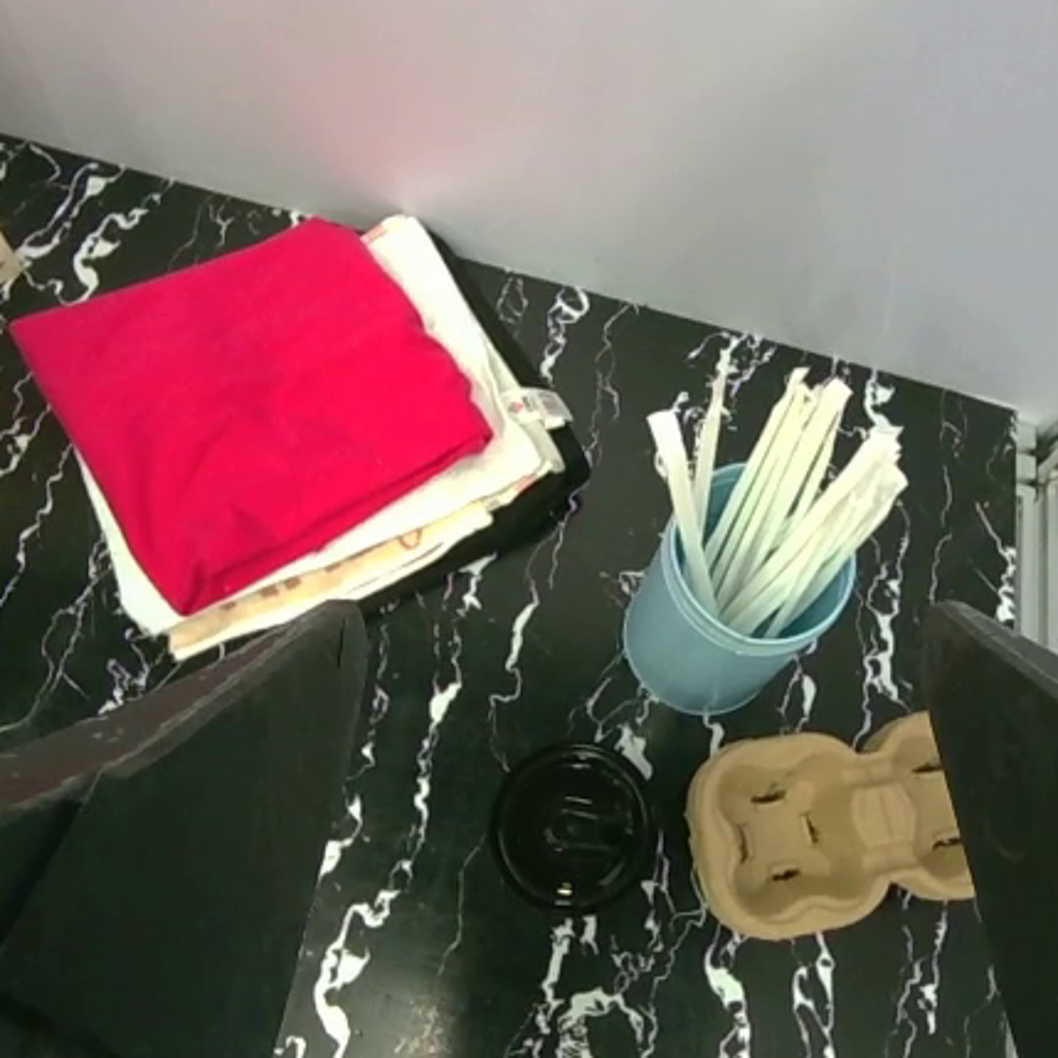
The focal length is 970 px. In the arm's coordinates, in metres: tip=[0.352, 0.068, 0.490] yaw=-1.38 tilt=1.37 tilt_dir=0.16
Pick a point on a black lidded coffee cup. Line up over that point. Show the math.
Black lidded coffee cup: at (573, 827)
Where the gripper would land: (506, 909)
Error right in the image ≈ 0.030 m
Error up in the image ≈ 0.035 m
Image right, in the arm's axes = (cos(yaw), sin(yaw)) = (cos(-1.38), sin(-1.38)) = (0.190, -0.982)
Image up, in the arm's axes = (-sin(yaw), cos(yaw)) = (0.982, 0.190)
Move = error right · image right + error up · image up = 0.030 · (0.190, -0.982) + 0.035 · (0.982, 0.190) = (0.040, -0.023) m
Target = tip + move = (0.352, 0.068) + (0.040, -0.023) = (0.392, 0.045) m
Length of the move = √(0.040² + (-0.023)²) = 0.046 m
Already lined up (within 0.02 m)? 0.046 ≥ 0.02, so no
